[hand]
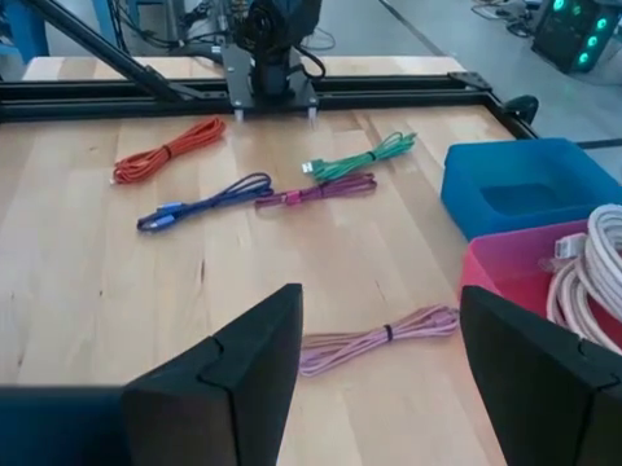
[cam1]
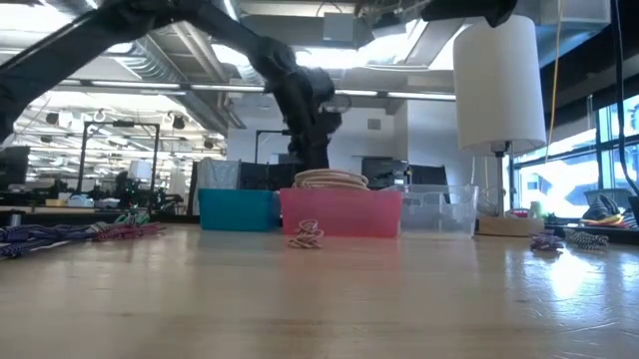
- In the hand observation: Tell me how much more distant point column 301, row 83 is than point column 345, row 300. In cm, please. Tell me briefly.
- By about 23.4 cm.
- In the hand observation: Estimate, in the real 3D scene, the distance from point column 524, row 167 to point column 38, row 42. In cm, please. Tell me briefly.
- About 225.6 cm, straight-line.
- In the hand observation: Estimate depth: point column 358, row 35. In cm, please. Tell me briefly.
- 308.3 cm or so.
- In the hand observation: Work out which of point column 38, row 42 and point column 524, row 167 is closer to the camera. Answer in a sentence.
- Point column 524, row 167 is closer.
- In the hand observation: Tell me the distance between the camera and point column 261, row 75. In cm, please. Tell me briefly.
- 60.0 cm.
